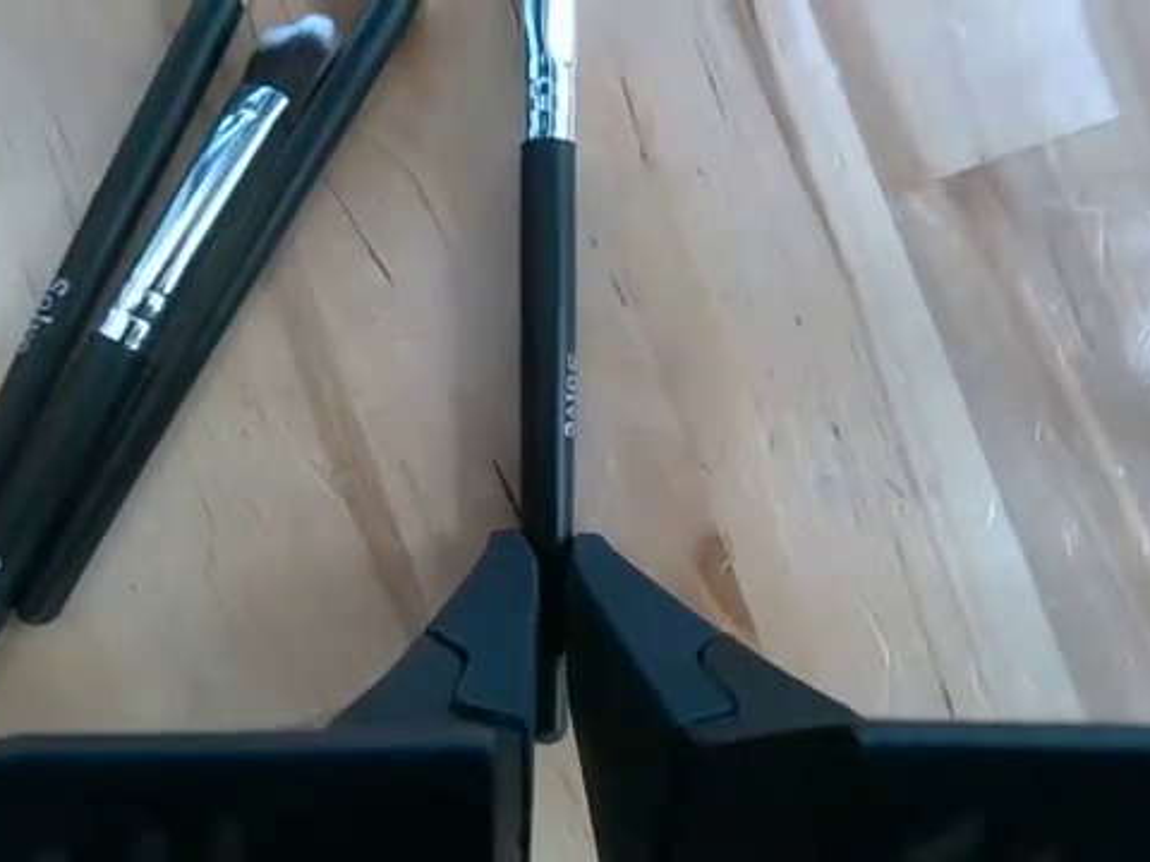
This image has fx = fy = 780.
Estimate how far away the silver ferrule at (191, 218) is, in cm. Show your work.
True size ~ 3.7 cm
Edges: (119, 341), (268, 87)
Size in the image = sqrt((268 - 119)**2 + (341 - 87)**2) = 294 px
Distance = focal length * true size / size in the image = 780 * 3.7 / 294 = 9.8 cm
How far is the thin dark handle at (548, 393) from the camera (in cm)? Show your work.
True size ~ 7.8 cm
Edges: (548, 140), (548, 741)
Size in the image = 741 - 140 = 601 px
Distance = focal length * true size / size in the image = 780 * 7.8 / 601 = 10.1 cm
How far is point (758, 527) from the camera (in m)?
0.11
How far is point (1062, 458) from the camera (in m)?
0.11
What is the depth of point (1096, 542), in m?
0.11
